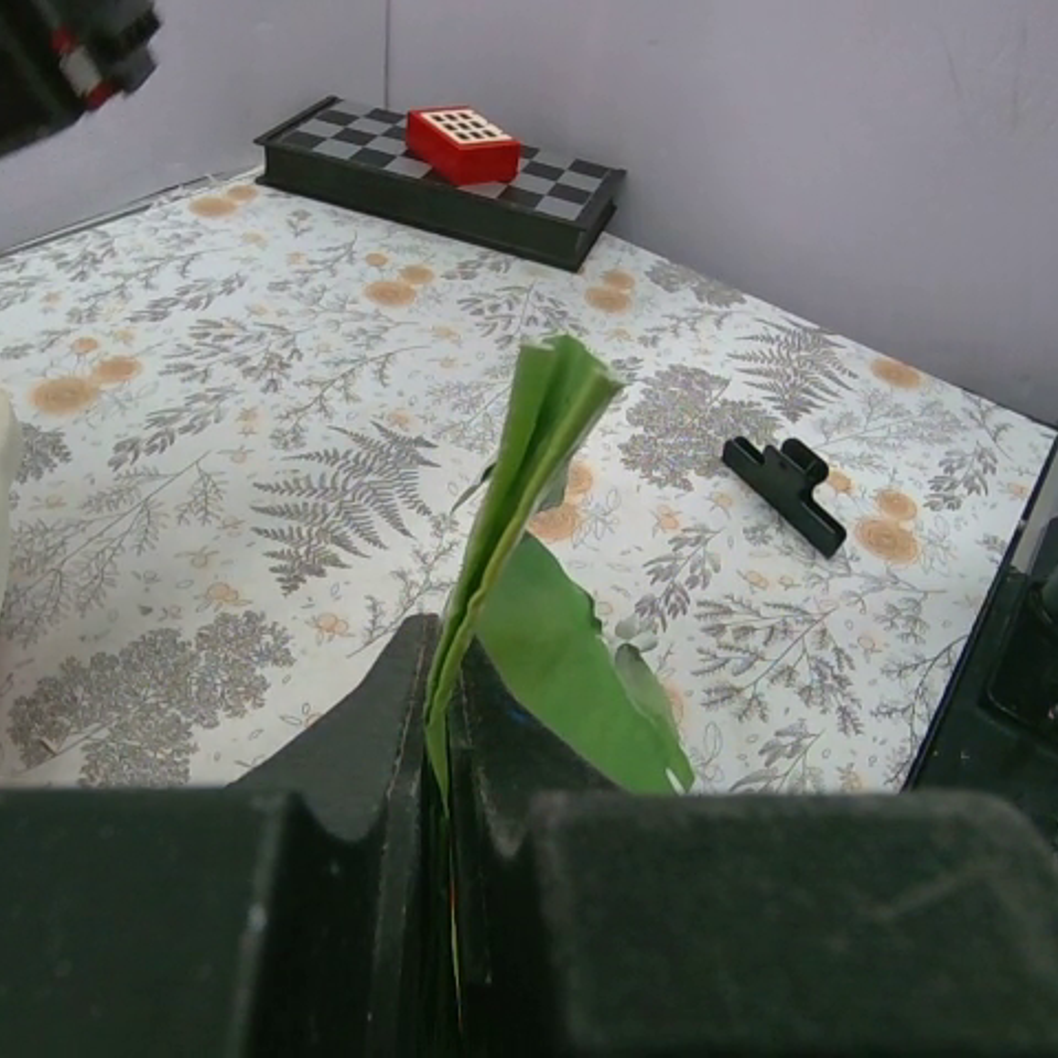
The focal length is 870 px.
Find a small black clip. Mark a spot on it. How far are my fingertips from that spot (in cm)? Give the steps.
Where the fingertips would meet: pixel (441, 641), depth ≈ 14.9 cm
Small black clip: pixel (783, 474), depth ≈ 53.4 cm
Forward = object depth - fingertip depth = 53.4 - 14.9 = 38.5 cm
Right of the fingertips ≈ 20.8 cm
Down from the fingertips ≈ -5.6 cm
Straight-line distance = sqrt(forward^2 + right^2 + down^2) = sqrt(38.5^2 + 20.8^2 + (-5.6)^2) = 44.1 cm
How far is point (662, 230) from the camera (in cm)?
83.8
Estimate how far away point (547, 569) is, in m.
0.194
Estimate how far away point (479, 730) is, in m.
0.093
